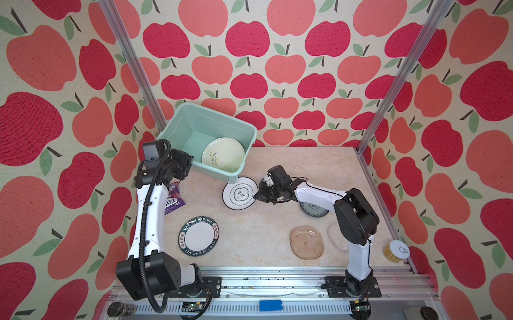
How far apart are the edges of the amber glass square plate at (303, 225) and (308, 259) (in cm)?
14.5
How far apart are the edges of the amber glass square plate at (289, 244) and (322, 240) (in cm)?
14.6
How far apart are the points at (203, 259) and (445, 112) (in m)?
1.085
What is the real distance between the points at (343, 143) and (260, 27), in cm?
82.6
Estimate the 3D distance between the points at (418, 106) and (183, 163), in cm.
99.1
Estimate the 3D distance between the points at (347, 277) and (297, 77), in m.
0.871
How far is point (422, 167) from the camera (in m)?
0.801
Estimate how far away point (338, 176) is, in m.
1.097
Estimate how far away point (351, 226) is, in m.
0.511
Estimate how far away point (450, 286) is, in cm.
69.0
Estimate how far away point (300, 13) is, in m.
0.763
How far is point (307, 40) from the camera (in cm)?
83.0
